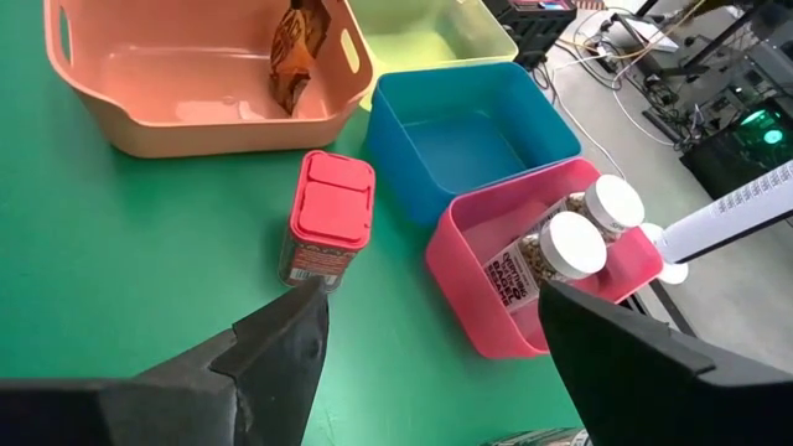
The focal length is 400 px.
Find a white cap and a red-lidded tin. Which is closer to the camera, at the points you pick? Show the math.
White cap: at (571, 239), depth ≈ 26.2 cm
Red-lidded tin: at (328, 229), depth ≈ 23.4 cm
Depths: 23.4 < 26.2
Closer: red-lidded tin
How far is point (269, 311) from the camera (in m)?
0.082
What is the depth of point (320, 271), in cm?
26.8
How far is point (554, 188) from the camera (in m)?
0.404
